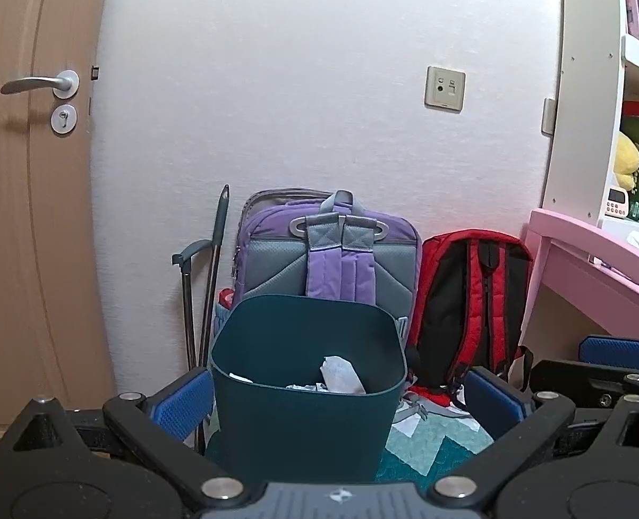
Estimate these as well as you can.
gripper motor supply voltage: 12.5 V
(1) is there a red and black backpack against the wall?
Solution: Yes, there is
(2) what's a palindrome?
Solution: A palindrome is a word or phrase that reads the same forwards and backwards, like "level".
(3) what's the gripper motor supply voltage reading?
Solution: 12.5 V
(4) Checking: how far is the white wall at (317, 82) from the spot at pixel (369, 402)?
Solution: 59.6 centimeters
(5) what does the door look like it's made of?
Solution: Wood, or a wood-look finish
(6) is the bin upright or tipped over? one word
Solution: Upright
